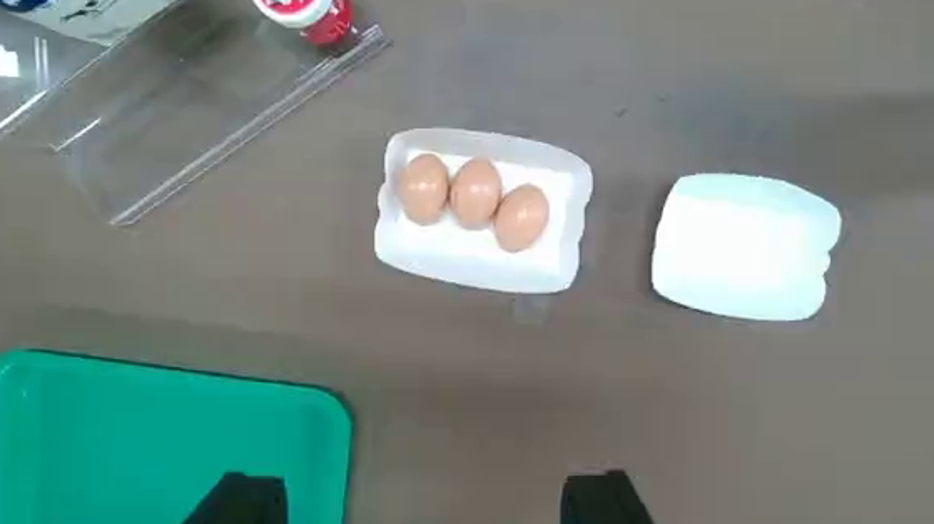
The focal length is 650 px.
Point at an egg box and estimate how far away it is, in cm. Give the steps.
Location: (443, 251)
Opposite edges: (380, 193), (584, 227)
Size in the image = √((584 - 380)² + (227 - 193)²) = 207 px
Actual size ≈ 17.7 cm
Depth = focal length × actual size / size in the image = 650 × 17.7 / 207 = 55.6 cm
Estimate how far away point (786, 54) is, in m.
0.540
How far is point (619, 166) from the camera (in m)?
0.560
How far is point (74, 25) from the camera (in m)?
0.397
